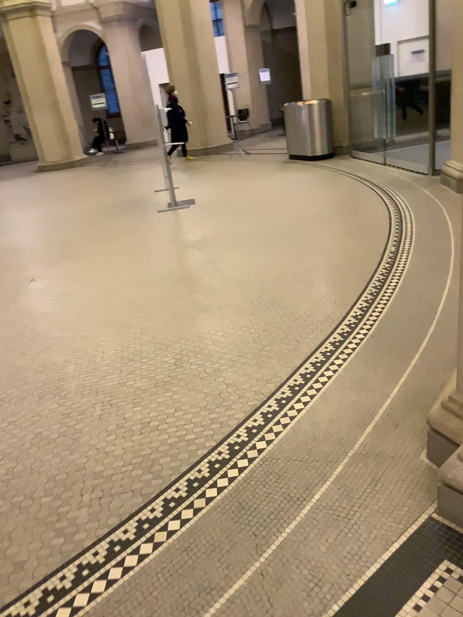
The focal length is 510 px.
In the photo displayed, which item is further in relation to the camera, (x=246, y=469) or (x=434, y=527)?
(x=246, y=469)

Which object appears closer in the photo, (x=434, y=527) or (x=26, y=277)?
(x=434, y=527)

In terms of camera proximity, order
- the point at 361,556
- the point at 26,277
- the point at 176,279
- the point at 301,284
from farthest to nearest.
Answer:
the point at 26,277 > the point at 176,279 > the point at 301,284 > the point at 361,556

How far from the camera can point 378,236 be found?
4609 mm

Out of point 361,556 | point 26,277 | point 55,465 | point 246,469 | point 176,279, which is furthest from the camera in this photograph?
point 26,277

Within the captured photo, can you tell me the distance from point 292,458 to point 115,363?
4.44 ft

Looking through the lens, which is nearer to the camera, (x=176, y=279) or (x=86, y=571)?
(x=86, y=571)

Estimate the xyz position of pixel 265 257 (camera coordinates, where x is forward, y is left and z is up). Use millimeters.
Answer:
(4473, -305, 383)

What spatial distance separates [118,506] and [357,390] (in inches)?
46.7

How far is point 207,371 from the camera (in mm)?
2781

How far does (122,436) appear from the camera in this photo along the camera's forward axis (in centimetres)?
233

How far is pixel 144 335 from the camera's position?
3324mm

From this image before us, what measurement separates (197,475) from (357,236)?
10.6 feet

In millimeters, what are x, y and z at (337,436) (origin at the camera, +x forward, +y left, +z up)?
(2125, -445, -559)

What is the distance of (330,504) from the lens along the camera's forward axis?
1783 mm

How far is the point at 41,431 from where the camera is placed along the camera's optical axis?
2453 mm

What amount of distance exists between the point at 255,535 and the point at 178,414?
840 mm

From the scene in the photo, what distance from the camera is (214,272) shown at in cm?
431

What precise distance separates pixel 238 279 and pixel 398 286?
1221 mm

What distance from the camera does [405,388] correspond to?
2363mm

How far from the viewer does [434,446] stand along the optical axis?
6.26 ft

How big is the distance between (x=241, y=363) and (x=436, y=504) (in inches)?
51.7

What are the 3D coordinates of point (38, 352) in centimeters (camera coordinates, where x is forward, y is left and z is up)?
(332, 124, -33)
